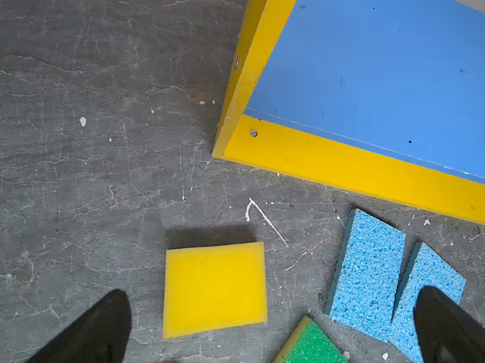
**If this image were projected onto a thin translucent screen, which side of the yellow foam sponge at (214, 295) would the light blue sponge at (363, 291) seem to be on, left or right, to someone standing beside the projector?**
right

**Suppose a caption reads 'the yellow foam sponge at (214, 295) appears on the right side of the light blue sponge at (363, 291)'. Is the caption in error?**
yes

